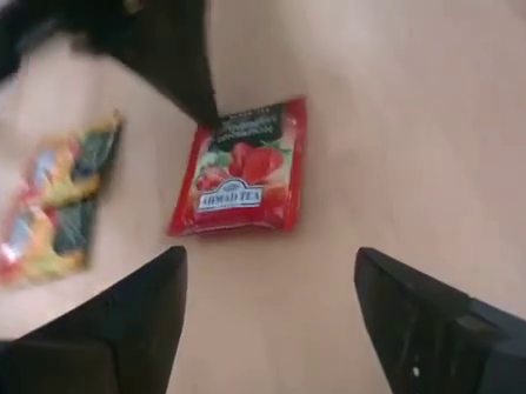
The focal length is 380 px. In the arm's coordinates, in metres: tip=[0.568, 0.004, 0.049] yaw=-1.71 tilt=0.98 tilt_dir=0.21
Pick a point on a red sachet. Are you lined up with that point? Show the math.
Red sachet: pixel (241, 181)
Spot straight below the gripper: (322, 315)
Gap right in the picture ≈ -0.028 m
Gap up in the picture ≈ 0.064 m
Picture right, in the arm's axes = (cos(yaw), sin(yaw)) = (cos(-1.71), sin(-1.71)) = (-0.139, -0.990)
Picture up, in the arm's axes = (-sin(yaw), cos(yaw)) = (0.990, -0.139)
Move = gap right * picture right + gap up * picture up = -0.028 * (-0.139, -0.990) + 0.064 * (0.990, -0.139) = (0.067, 0.019) m
Goal = tip + move = (0.568, 0.004) + (0.067, 0.019) = (0.635, 0.023) m
Distance to move = sqrt(0.067^2 + 0.019^2) = 0.070 m
Lined up (within 0.02 m)? 0.070 >= 0.02, so no
